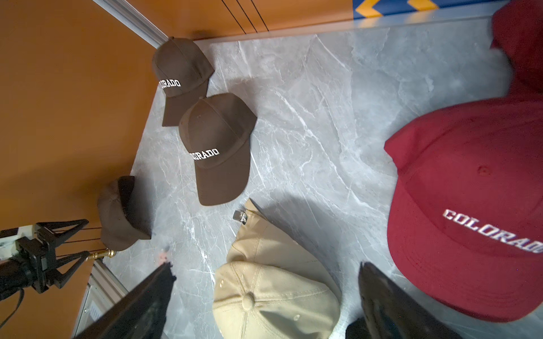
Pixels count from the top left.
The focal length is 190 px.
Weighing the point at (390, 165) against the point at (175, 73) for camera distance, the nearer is the point at (390, 165).
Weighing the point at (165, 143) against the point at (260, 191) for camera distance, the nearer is the point at (260, 191).
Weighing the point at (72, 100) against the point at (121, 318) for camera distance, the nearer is the point at (121, 318).
